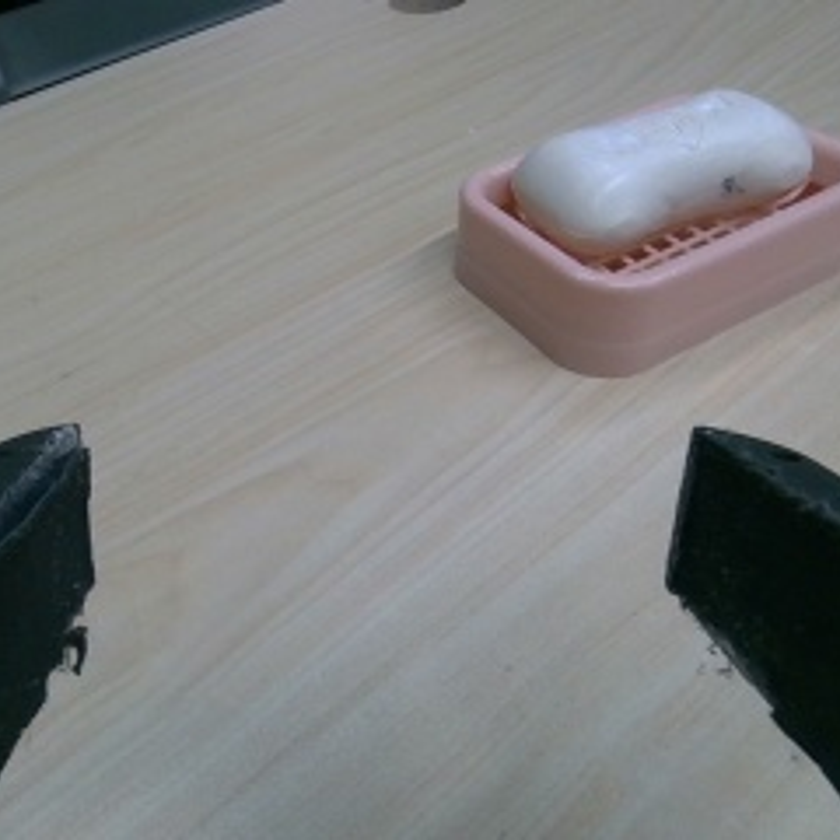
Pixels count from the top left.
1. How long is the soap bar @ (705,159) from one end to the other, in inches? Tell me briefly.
The actual length of the soap bar @ (705,159) is close to 3.7 inches.
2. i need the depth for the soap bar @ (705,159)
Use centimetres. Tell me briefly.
The camera sees the soap bar @ (705,159) at a depth of 23.7 centimetres.
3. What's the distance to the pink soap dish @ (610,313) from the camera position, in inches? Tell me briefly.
The distance from the camera to the pink soap dish @ (610,313) is 8.8 inches.
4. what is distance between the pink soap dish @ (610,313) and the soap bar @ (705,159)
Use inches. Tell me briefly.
Going straight from the pink soap dish @ (610,313) to the soap bar @ (705,159) covers 2.5 inches.
